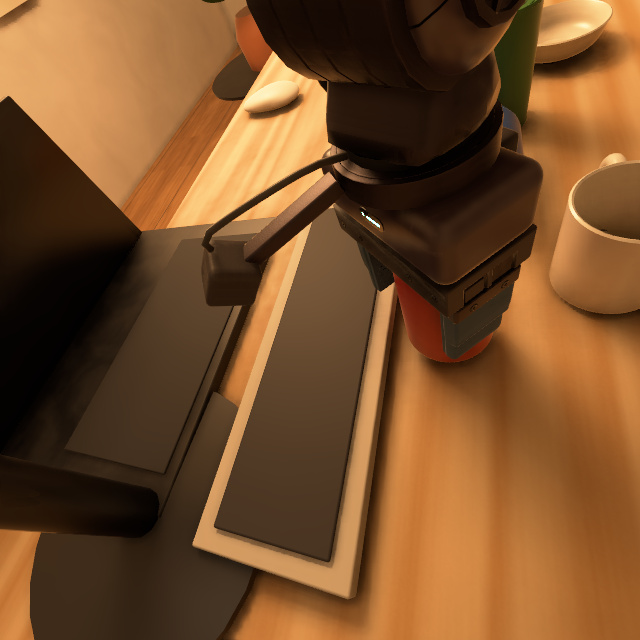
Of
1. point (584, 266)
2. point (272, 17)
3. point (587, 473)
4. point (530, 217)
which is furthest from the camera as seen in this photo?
point (584, 266)

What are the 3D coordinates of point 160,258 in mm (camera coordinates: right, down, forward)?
(-216, -83, 474)

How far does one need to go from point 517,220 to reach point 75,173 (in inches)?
19.77

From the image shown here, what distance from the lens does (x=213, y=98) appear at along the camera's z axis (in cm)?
287.7

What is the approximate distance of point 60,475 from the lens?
21.7cm

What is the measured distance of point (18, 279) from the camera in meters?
0.381

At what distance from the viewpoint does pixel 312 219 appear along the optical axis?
0.155 meters

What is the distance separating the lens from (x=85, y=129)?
2095mm

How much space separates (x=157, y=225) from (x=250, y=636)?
2.166m

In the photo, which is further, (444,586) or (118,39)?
(118,39)

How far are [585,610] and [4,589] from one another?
43.4 centimetres

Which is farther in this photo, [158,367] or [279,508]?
[158,367]

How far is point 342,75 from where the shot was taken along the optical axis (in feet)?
0.373

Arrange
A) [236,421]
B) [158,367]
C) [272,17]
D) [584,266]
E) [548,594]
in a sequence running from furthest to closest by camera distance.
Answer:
1. [158,367]
2. [236,421]
3. [584,266]
4. [548,594]
5. [272,17]

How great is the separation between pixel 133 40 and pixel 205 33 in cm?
90.8

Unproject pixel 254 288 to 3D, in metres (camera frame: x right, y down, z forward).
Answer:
(-0.031, -0.015, 0.163)

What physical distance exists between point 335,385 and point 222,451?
11.2 centimetres

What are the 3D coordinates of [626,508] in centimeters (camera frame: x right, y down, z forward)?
(17.8, 11.0, 20.4)

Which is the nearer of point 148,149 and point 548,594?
point 548,594

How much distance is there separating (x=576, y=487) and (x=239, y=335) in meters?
0.301

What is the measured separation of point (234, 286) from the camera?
0.158 m

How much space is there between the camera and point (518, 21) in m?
0.321

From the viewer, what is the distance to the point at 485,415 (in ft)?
0.834
